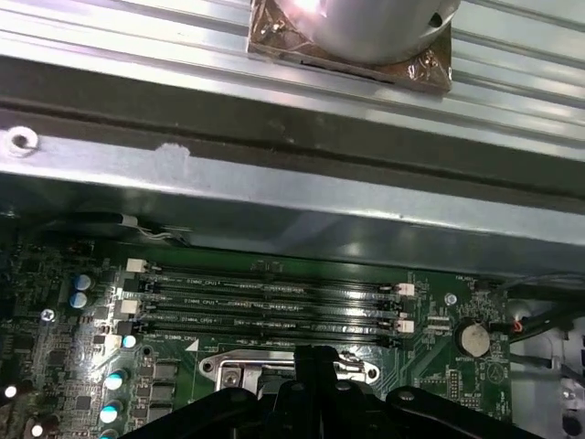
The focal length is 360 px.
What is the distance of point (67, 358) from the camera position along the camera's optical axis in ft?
0.595

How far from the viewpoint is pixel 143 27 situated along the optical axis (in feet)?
0.810

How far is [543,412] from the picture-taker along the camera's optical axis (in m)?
0.245

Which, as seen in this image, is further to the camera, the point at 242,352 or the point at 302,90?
the point at 302,90

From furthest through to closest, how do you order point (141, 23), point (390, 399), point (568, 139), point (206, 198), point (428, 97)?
point (568, 139)
point (428, 97)
point (141, 23)
point (390, 399)
point (206, 198)

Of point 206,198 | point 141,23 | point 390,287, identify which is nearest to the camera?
point 206,198

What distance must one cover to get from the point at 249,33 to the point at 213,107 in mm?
224

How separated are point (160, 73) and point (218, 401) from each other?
220 millimetres

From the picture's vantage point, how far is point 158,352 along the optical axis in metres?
0.191

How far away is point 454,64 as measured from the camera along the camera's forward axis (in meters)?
0.294

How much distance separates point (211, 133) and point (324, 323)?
0.168m

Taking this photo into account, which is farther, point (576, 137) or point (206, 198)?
point (576, 137)

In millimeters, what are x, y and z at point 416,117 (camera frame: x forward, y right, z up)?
(279, 97, 82)

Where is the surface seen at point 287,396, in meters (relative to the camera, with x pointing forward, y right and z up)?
(0.104, -0.001, -0.050)

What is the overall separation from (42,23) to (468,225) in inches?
11.22

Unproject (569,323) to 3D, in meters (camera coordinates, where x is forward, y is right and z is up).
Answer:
(0.259, 0.202, -0.072)

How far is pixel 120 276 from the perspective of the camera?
192mm

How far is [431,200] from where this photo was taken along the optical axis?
2.73 inches

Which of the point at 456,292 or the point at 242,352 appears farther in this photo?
the point at 456,292

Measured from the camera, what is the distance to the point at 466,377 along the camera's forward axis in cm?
22.4

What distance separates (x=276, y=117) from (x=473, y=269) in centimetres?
18.9

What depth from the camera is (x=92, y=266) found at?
192 mm

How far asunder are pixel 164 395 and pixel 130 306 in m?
0.049
